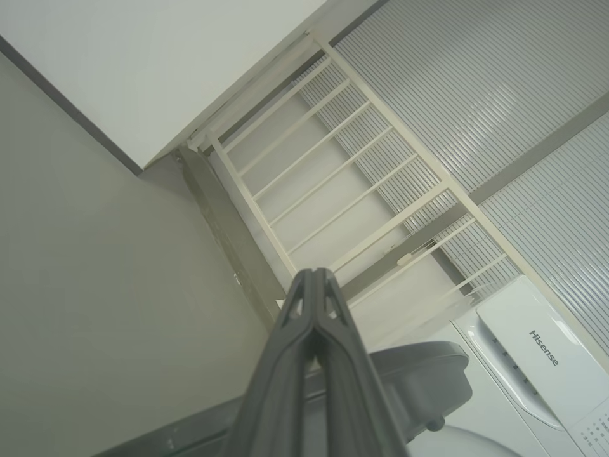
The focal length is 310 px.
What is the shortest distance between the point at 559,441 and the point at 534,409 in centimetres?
5.2

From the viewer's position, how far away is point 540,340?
0.430 m

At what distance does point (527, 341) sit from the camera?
1.422 feet

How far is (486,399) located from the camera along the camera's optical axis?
0.423 metres

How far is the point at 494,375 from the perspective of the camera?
0.433 m

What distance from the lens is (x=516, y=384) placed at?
0.422 m

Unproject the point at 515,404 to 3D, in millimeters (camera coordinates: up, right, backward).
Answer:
(-259, 311, -413)

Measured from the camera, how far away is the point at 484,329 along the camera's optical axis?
1.498ft

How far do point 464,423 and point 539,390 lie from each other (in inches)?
4.80

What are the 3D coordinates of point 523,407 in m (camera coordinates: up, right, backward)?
(-0.263, 0.321, -0.410)

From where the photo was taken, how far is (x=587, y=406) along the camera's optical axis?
389 millimetres

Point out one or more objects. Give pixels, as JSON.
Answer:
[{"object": "white railing", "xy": [329, 159]}, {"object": "ribbed wall", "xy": [552, 95]}]

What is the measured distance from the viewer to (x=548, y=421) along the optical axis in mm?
397
